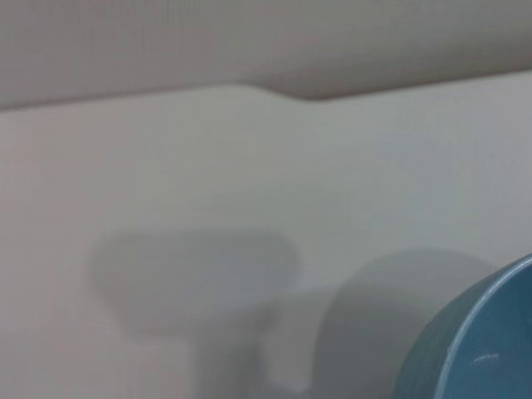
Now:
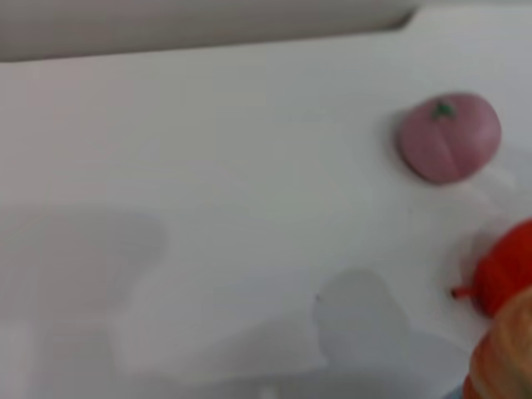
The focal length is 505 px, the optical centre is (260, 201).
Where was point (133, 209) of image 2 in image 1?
[434, 224]
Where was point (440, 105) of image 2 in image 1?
out of view
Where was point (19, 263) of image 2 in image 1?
[353, 268]
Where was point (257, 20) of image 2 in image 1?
[517, 46]
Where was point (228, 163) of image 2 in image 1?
[511, 183]
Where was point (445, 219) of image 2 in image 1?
out of view
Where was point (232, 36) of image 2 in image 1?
[490, 63]
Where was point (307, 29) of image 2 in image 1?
out of view
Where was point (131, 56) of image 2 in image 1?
[411, 88]
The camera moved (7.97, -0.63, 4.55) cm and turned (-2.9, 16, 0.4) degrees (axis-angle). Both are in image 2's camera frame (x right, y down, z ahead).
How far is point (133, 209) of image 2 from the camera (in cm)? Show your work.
Same point in image 1: (434, 224)
Lens distortion: small
Without the rotation = (434, 224) rotated by (2.9, -16, -0.4) degrees = (287, 197)
Shift in x = 287 - 133 = 154 px
Pixels from centre = 287 - 260 = 27 px
Depth = (focal length * move right - pixels from centre * move ahead) / shift = (505 * 7.97 - 27 * 4.55) / 154 = (4024.85 - 122.85) / 154 = 3902 / 154 = 25.3 cm
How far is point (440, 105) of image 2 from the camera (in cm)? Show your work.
Same point in image 1: out of view, so can't triangulate
Depth: about 34.0 cm
